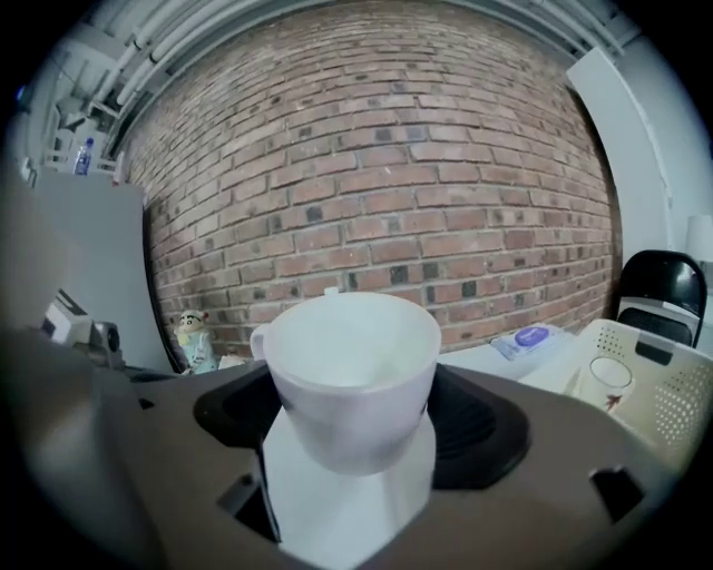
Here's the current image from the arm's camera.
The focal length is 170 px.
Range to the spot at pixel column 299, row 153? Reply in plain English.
Close to 36.1 cm.
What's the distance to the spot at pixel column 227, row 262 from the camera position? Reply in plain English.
42.6 cm or so.
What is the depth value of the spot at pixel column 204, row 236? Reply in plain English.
Maybe 42.2 cm.
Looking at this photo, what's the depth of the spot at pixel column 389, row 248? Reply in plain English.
The spot at pixel column 389, row 248 sits about 38.4 cm away.
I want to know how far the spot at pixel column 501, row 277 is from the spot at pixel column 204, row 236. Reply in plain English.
Somewhere around 88.8 cm.
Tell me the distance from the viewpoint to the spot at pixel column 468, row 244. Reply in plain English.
Roughly 36.4 cm from the viewpoint.
